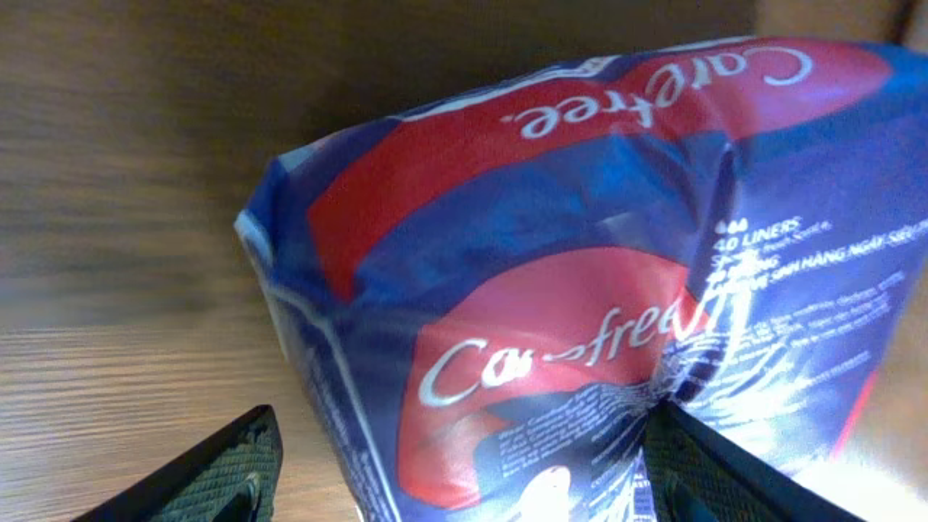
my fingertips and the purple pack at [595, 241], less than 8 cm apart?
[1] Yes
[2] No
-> [1]
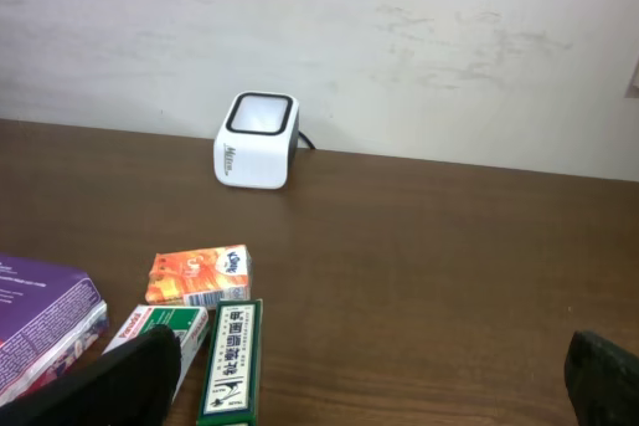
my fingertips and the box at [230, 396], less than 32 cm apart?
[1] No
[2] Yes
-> [2]
